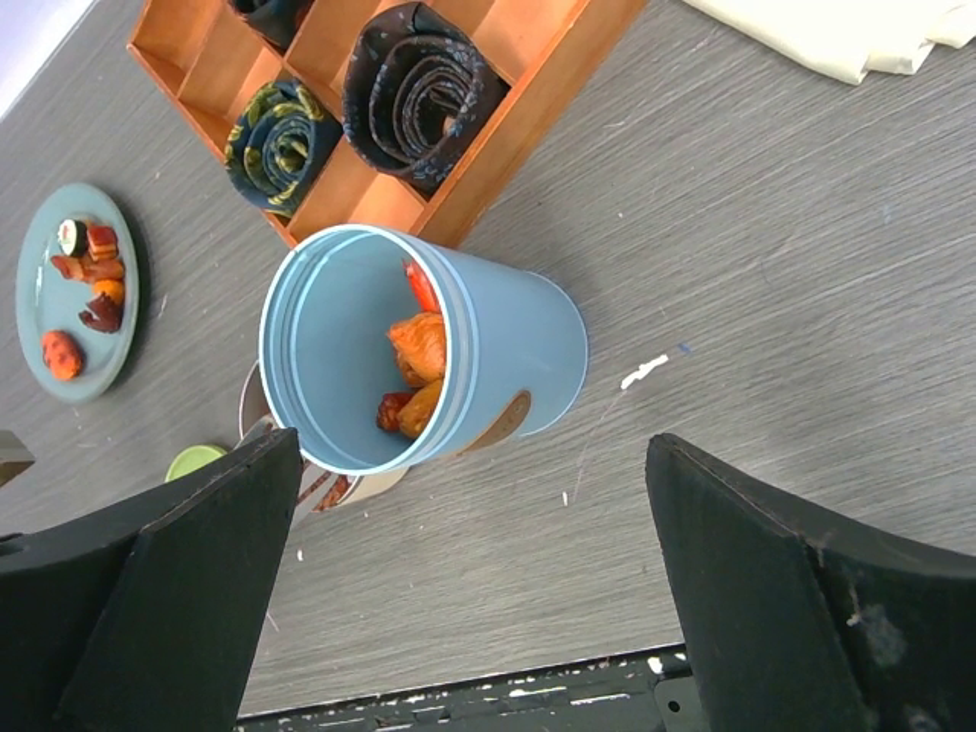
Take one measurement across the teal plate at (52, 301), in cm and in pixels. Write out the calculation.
True span: about 21.9 cm
Opposite edges: (77, 183), (77, 403)
Apparent span = 403 - 183 = 220 px
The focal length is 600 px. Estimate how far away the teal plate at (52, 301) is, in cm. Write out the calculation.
Depth = focal length * true span / apparent span = 600 * 21.9 / 220 = 59.7 cm
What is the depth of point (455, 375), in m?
0.231
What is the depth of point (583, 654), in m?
0.364
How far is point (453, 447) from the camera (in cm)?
26.0
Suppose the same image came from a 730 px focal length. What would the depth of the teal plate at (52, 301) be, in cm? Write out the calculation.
Depth = focal length * true span / apparent span = 730 * 21.9 / 220 = 72.7 cm
